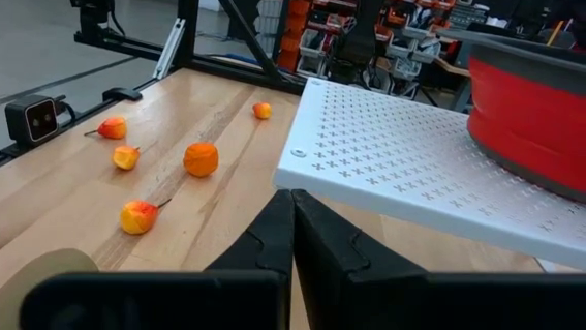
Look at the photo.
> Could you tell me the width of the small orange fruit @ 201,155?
1.6 in
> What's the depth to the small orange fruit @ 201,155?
15.4 in
